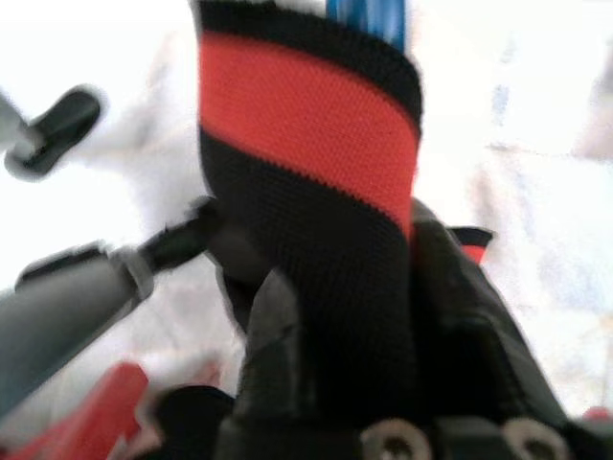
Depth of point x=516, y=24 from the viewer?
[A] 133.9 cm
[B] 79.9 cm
[B]
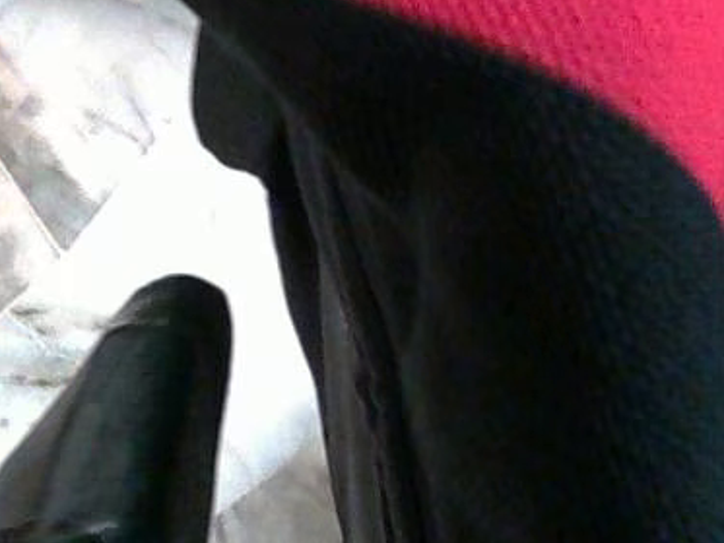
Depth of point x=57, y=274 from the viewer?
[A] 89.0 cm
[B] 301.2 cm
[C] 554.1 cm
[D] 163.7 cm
[A]
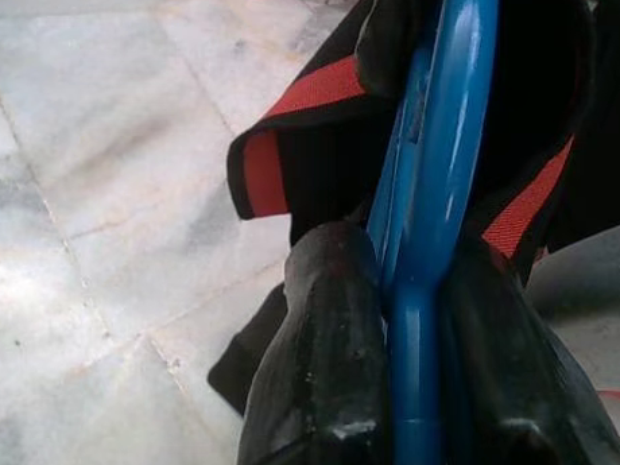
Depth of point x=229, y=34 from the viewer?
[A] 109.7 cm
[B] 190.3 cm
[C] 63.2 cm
[A]
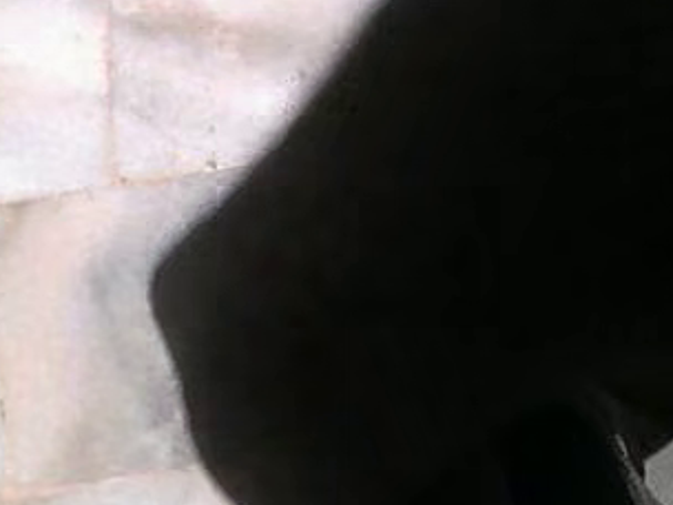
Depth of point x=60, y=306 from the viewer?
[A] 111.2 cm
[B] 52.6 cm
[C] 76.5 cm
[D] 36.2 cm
[C]
